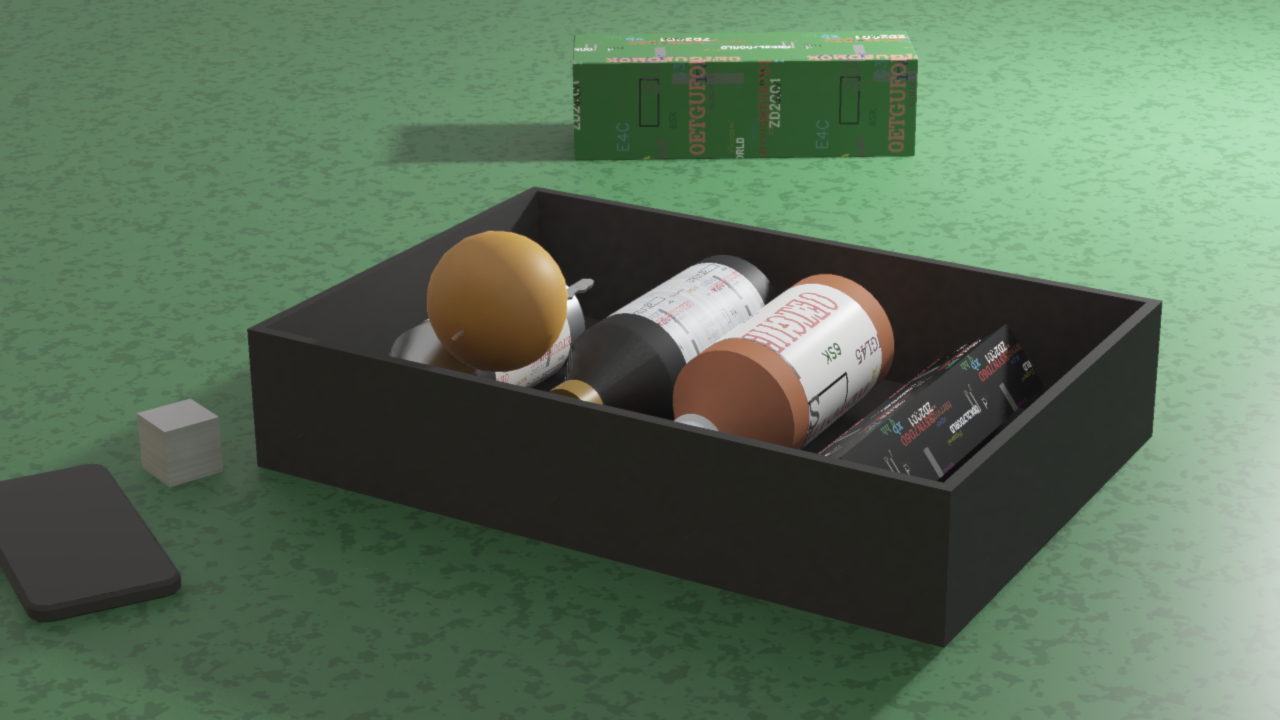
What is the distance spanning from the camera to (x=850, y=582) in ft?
3.526

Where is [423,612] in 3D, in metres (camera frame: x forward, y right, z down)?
(1.095, -0.097, 0.113)

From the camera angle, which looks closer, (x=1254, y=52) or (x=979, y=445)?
(x=979, y=445)

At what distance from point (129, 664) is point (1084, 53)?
1.141m

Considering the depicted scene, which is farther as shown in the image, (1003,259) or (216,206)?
(216,206)

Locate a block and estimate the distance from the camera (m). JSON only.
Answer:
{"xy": [180, 442], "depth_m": 1.216}

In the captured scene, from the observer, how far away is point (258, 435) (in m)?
1.234

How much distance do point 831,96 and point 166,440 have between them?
0.648 metres

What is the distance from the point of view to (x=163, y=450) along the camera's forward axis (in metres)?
1.215

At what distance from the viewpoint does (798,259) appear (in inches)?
52.57

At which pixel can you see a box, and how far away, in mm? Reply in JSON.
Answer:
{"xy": [744, 95], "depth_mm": 1696}

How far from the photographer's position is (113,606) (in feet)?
3.606

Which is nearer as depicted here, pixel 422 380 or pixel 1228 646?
pixel 1228 646

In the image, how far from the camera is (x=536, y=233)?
4.660ft

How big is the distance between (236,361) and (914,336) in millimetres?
379

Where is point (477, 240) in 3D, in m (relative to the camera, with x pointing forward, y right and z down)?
(1.207, -0.080, -0.059)

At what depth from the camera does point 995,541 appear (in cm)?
109.1

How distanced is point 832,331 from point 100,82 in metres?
0.889

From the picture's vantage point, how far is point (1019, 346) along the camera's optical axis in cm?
125.1
